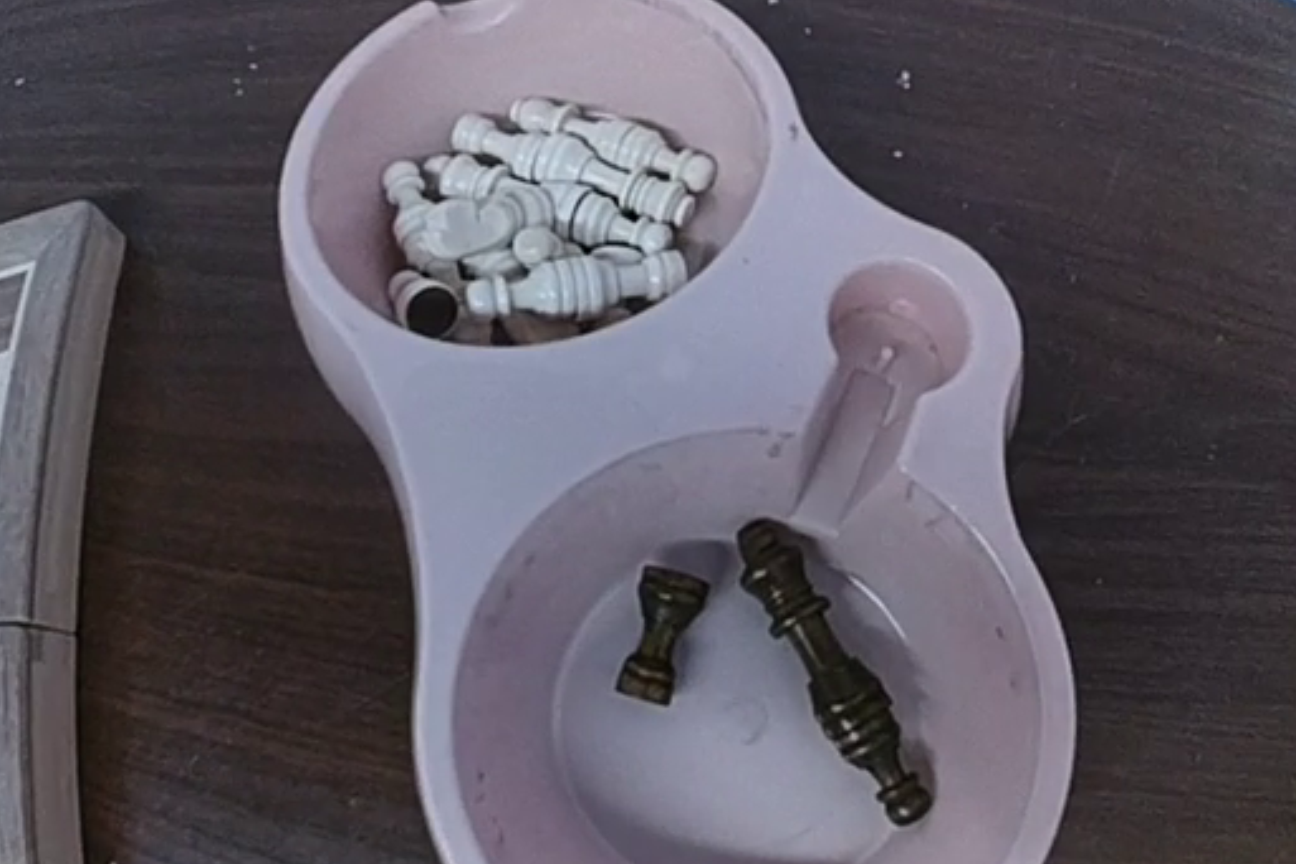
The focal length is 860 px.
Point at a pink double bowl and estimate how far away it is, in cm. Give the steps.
Location: (827, 385)
Endpoints: (413, 574), (1011, 416)
Apparent size = √((1011 - 413)² + (574 - 416)²) = 619 px
Physical size ≈ 13.4 cm
Distance = focal length · physical size / apparent size = 860 · 13.4 / 619 = 18.6 cm
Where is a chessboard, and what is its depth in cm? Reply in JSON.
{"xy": [8, 304], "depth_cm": 21.0}
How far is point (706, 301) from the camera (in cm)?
18.8
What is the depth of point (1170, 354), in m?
0.25
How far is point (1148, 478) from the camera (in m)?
0.24
